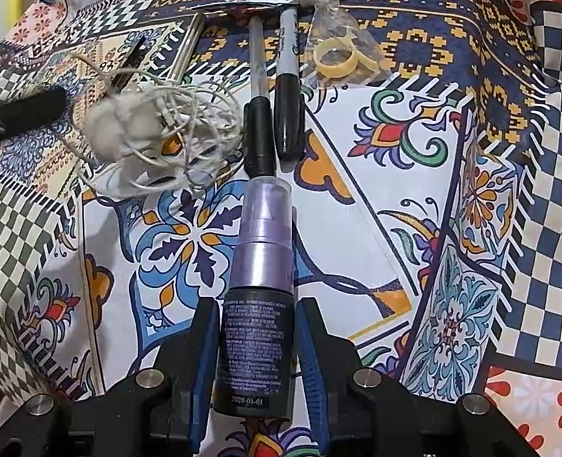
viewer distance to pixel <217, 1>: 24.7 centimetres
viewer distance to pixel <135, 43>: 26.2 centimetres
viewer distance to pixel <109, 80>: 24.9 centimetres
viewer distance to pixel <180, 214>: 17.1 centimetres
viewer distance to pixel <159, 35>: 25.2 centimetres
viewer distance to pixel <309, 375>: 9.2 centimetres
